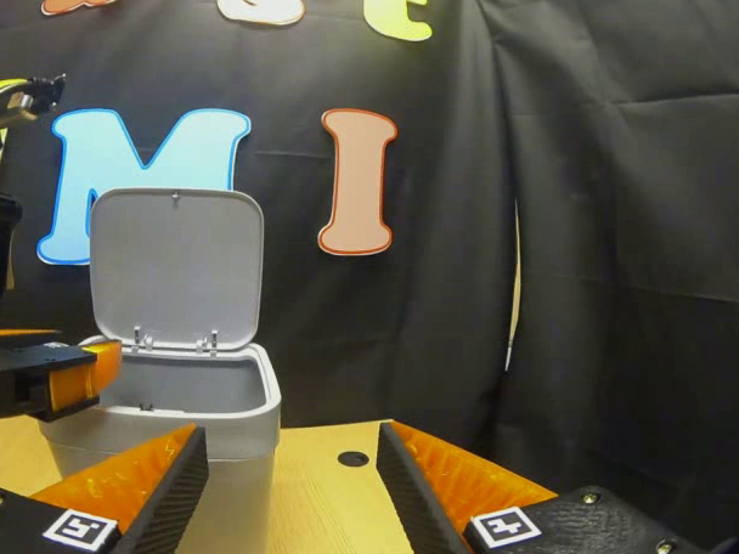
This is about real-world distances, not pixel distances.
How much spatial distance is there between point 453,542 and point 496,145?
81.7 centimetres

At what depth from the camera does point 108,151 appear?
477mm

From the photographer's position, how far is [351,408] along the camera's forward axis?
75.4 cm

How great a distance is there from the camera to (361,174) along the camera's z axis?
67.8cm

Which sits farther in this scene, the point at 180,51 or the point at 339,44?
the point at 339,44

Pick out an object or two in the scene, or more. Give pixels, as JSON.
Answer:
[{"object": "booth wall", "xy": [665, 218]}]

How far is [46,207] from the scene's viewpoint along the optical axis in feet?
1.463

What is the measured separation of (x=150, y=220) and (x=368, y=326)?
493mm

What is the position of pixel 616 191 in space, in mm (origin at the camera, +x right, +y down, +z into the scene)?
(464, -167, 588)

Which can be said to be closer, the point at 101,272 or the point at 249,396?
the point at 101,272

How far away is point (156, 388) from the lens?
382mm

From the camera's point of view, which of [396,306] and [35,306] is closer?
[35,306]

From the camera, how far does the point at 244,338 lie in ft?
1.363

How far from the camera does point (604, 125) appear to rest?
1.923 ft

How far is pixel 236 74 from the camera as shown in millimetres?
566

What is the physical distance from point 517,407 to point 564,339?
0.197 m

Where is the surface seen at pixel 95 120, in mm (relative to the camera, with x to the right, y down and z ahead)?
(-434, -295, 463)

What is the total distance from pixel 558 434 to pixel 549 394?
0.100 metres
